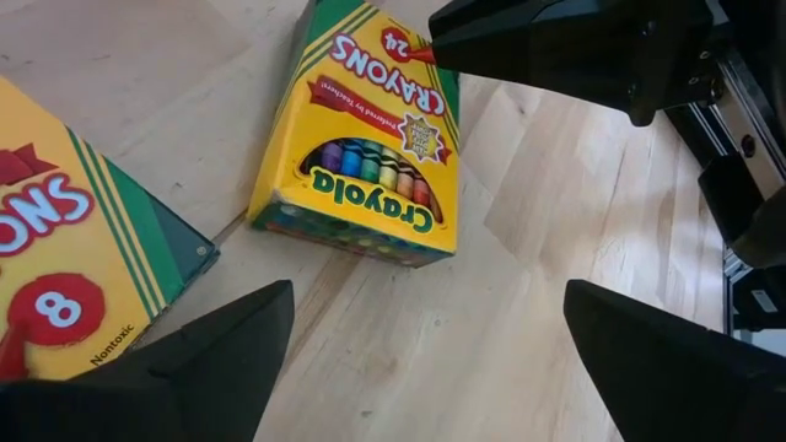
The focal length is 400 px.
**Question:** What lateral and vertical jog brings the TCP onto the line toward the yellow-and-green Crayola crayon box seen at 356,190? I need it in mm. Format: JSON Count right and up as positive.
**Answer:** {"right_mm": -24, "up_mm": 20}

**Question:** Robot, how far forward along the tool axis is the yellow-and-green Crayola crayon box seen at 356,190 from your fingertips? I need it in mm. Format: JSON
**Answer:** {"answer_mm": 36}

